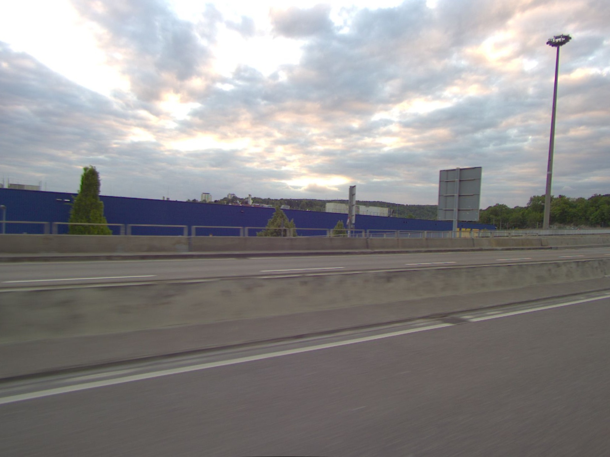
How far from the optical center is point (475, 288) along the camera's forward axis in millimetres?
8630

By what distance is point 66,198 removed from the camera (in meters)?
43.9

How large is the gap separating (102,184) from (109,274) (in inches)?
1542

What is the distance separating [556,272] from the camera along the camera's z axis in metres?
10.8

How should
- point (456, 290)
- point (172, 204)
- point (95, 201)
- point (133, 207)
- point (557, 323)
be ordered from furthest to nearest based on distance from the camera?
point (172, 204), point (133, 207), point (95, 201), point (456, 290), point (557, 323)

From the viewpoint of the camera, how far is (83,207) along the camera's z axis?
135ft

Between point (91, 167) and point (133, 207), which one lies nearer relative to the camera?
point (91, 167)

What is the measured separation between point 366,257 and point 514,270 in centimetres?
742

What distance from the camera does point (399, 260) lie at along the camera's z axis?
51.7 ft

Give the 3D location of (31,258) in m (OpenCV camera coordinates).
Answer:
(-8.40, 0.89, 11.13)

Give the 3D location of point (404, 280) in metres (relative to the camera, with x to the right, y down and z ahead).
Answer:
(1.92, 0.98, 7.41)

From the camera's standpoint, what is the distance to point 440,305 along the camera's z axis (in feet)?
23.9

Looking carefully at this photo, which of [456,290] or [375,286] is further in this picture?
[456,290]

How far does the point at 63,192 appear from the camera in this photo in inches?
1716

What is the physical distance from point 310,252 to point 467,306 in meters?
9.92

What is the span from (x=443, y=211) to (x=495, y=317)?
22206mm

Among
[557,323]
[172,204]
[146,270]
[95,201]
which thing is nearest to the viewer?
[557,323]

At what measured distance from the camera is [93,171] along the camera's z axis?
139ft

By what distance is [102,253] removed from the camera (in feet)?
41.6

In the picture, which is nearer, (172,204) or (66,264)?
(66,264)

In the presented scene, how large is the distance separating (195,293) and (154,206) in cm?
4934

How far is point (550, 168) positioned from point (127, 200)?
65615 mm

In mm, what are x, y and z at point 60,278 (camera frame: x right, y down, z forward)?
(-5576, 1092, 8298)
